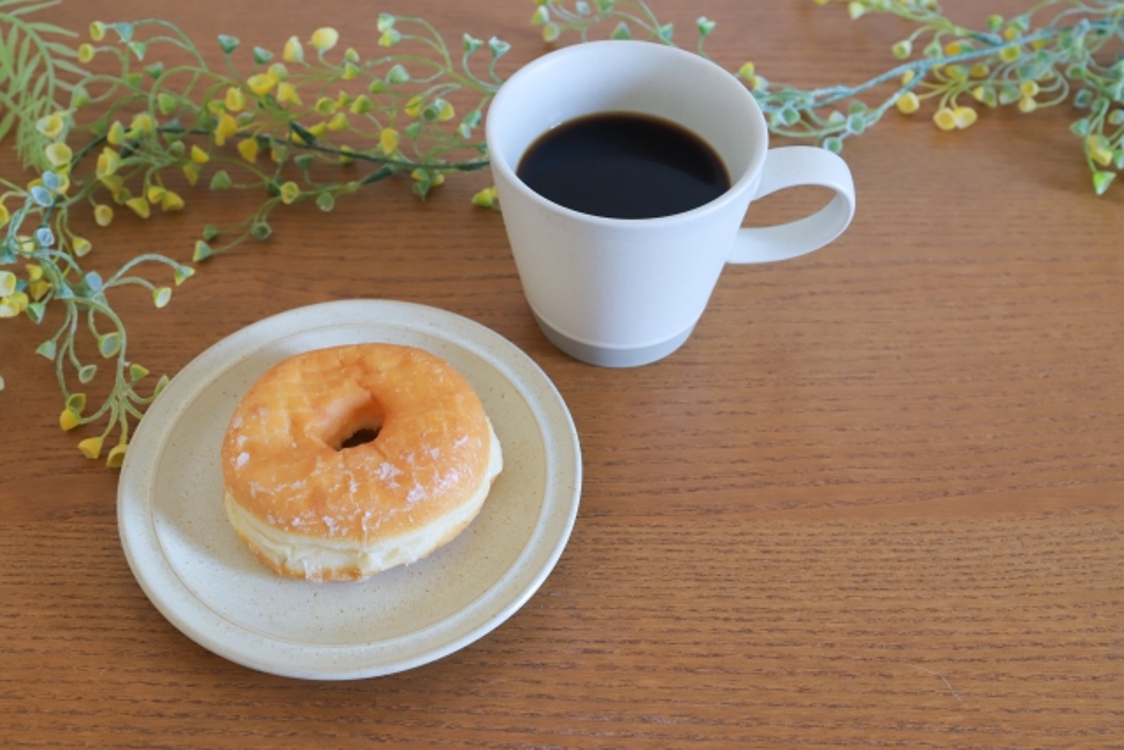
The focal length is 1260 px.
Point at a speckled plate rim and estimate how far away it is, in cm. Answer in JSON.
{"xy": [378, 649], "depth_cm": 37.4}
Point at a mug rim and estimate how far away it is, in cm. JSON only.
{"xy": [619, 222], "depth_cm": 39.5}
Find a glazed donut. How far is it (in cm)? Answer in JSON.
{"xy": [355, 482], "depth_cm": 38.5}
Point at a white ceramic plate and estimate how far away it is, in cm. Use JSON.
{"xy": [389, 599], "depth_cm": 39.4}
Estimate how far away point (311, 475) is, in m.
0.39
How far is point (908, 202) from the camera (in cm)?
52.6
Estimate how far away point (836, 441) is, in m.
0.45
